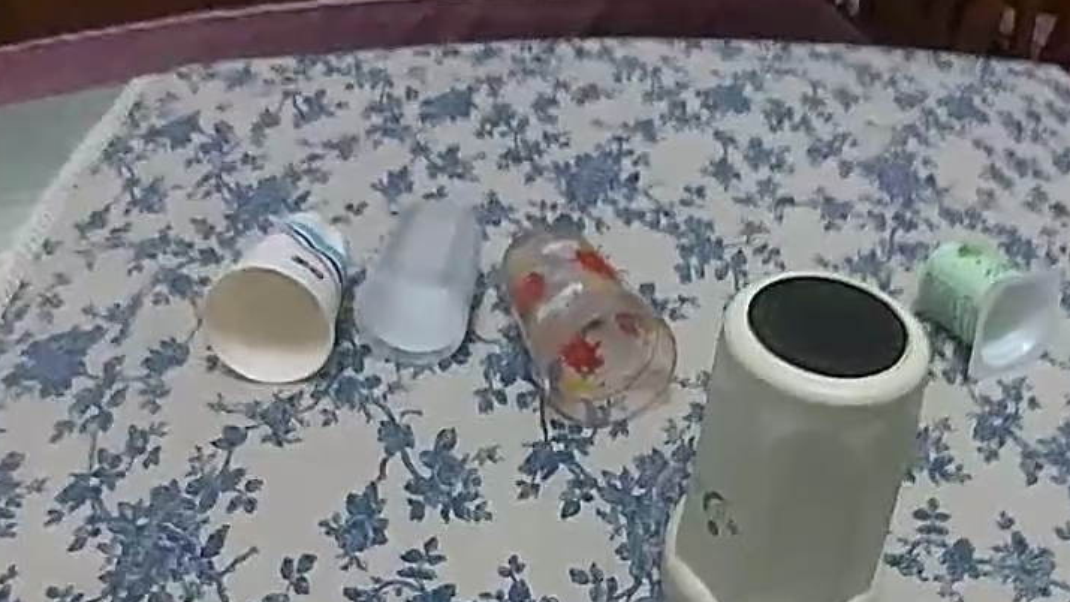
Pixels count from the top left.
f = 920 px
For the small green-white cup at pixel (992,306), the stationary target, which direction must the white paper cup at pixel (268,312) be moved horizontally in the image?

right

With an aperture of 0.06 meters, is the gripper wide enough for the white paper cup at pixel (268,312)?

nope

